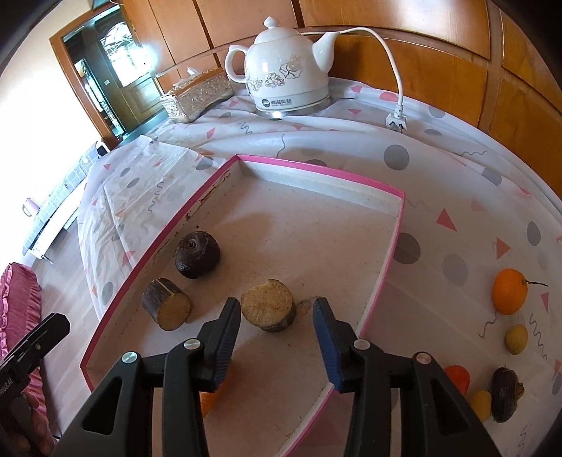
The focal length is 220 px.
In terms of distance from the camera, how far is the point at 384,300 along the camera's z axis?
0.475 feet

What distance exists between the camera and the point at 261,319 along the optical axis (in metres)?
0.130

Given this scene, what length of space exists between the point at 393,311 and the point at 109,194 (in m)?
0.531

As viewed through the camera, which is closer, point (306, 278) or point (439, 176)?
point (306, 278)

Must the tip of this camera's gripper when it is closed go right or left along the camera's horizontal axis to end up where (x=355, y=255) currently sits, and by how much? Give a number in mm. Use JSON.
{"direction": "right", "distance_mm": 63}

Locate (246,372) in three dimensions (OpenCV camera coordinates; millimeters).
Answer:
(-22, 92, 135)

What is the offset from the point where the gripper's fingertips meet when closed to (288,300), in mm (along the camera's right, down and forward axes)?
(7, -1, 5)

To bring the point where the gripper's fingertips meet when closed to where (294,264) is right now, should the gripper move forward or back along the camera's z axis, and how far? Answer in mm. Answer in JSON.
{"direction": "forward", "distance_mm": 45}

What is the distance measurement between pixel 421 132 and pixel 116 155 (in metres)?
0.764

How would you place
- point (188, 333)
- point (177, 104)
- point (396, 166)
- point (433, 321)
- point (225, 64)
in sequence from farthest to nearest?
1. point (177, 104)
2. point (225, 64)
3. point (396, 166)
4. point (188, 333)
5. point (433, 321)

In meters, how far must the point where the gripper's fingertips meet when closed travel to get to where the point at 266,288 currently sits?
0.016

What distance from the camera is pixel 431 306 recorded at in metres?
0.133

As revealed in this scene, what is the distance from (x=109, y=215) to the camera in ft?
1.020

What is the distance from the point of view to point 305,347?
0.450ft

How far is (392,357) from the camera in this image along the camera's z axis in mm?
70

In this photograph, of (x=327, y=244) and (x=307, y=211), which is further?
(x=307, y=211)

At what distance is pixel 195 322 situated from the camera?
16.4 cm

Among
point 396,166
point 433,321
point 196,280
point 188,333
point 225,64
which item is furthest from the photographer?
point 225,64

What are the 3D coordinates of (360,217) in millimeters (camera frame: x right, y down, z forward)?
(76, -25, 184)

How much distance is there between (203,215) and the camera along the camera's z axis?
0.744 ft

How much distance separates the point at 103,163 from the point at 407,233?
0.733 metres

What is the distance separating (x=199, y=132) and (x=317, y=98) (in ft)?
0.805

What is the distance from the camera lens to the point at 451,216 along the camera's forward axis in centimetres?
16.9

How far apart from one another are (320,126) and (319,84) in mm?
113

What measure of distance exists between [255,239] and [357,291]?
100 mm

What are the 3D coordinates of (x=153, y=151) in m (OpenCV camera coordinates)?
(-0.288, -0.218, 0.414)

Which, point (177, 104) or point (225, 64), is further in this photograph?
point (177, 104)
